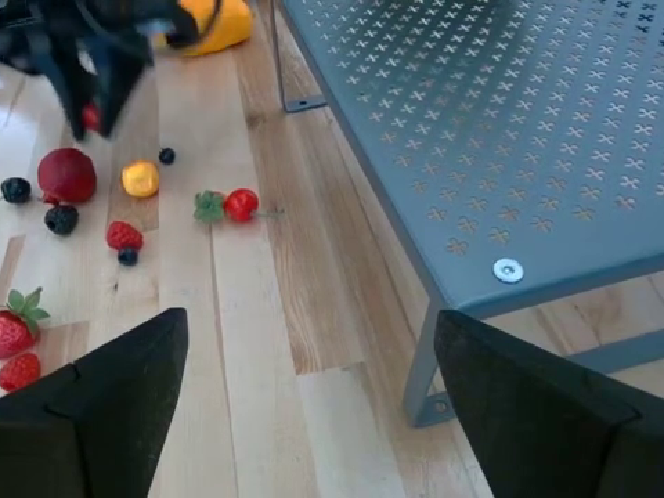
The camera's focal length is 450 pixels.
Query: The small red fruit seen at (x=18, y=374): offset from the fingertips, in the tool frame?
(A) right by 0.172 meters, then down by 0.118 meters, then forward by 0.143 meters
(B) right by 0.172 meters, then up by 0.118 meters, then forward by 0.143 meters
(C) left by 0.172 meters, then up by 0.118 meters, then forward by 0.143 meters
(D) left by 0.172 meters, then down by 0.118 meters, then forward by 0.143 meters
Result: (D)
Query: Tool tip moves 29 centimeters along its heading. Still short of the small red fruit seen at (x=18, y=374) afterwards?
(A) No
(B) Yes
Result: (A)
